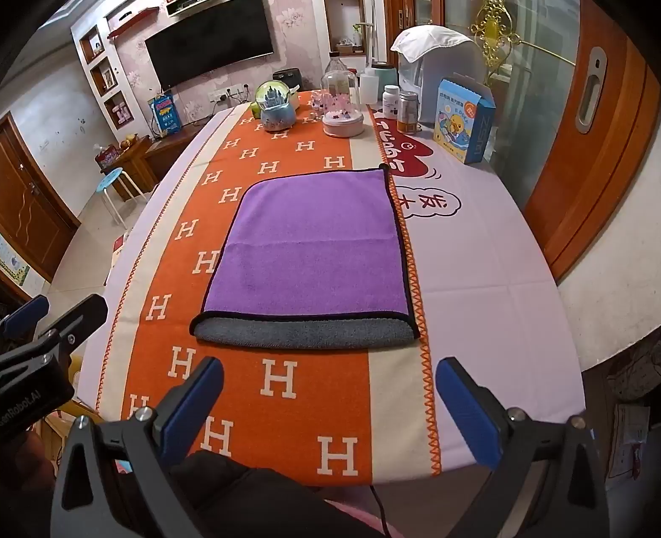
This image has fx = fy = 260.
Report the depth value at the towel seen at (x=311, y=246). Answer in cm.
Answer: 39.5 cm
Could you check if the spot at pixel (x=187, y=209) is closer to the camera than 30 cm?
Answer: No
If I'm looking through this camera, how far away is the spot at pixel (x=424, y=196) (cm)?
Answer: 45.0 cm
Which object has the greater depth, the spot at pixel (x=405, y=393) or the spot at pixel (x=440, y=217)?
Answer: The spot at pixel (x=440, y=217)
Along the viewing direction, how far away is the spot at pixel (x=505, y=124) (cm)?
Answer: 57.7 cm
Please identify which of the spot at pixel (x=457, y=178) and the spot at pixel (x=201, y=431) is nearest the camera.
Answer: The spot at pixel (x=201, y=431)
